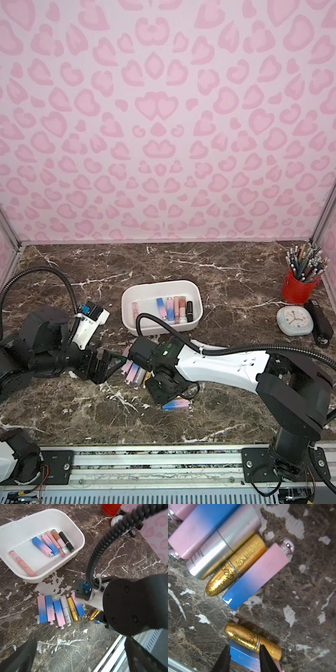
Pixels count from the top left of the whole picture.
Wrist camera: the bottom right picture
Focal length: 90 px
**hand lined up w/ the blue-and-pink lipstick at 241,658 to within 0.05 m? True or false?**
True

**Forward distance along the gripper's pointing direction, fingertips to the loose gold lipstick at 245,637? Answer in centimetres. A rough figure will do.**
Around 1 cm to go.

